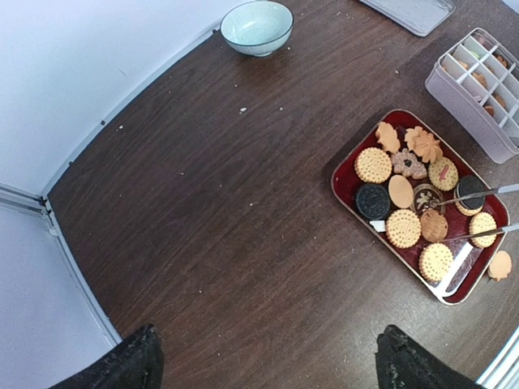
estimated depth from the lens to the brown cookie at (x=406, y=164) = 32.0 cm
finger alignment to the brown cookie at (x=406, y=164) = right by 17.8 cm, up by 0.0 cm
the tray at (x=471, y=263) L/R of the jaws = right
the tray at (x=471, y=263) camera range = 29.0 cm
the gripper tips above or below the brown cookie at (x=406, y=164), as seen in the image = below
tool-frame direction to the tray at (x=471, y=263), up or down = down
